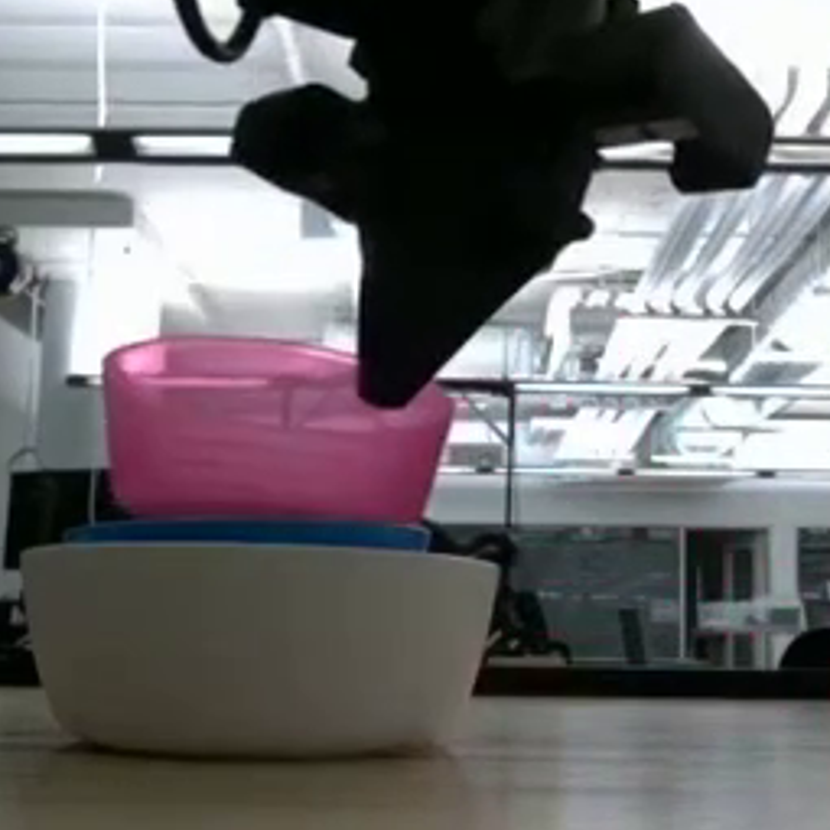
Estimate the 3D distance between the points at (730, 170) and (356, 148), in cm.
11.1
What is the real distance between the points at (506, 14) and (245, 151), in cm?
11.5
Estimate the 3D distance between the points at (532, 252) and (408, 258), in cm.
3.9
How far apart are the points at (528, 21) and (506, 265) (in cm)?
6.7
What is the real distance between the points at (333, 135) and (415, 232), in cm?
8.9
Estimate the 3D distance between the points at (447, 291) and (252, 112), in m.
0.114
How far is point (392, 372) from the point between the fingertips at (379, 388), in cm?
0.8
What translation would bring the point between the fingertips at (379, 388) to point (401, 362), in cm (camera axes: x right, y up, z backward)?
0.7, 0.7, 0.5
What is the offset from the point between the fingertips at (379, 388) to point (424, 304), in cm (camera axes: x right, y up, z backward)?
1.4, 2.3, 0.9
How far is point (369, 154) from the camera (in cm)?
31.2
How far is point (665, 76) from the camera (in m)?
0.242
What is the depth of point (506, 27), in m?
0.291
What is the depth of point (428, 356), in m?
0.317
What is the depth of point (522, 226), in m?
0.317
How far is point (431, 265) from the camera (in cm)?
30.4
